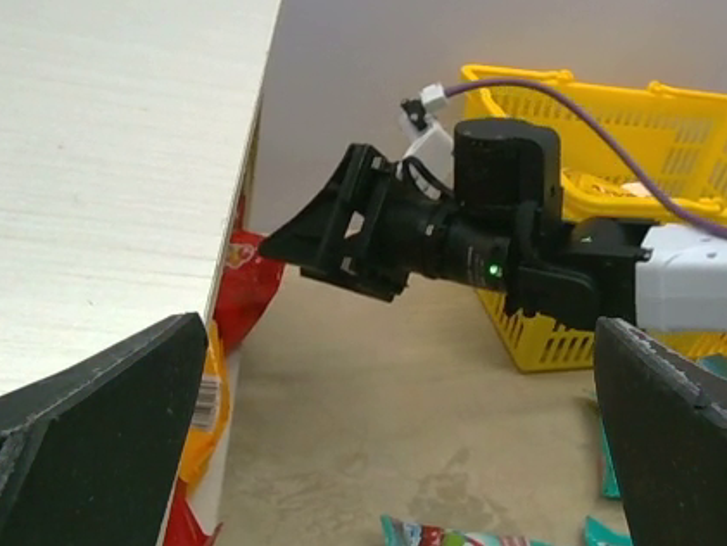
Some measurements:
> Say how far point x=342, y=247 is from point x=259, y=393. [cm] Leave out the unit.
23
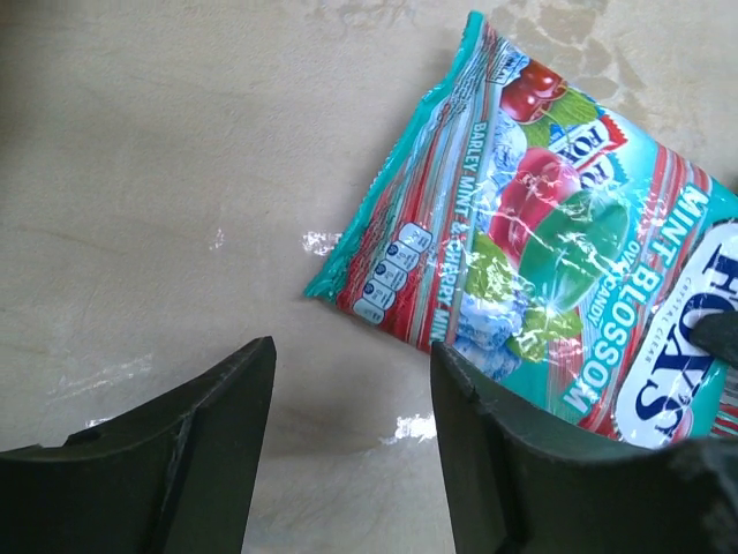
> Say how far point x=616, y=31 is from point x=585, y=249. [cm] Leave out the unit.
13
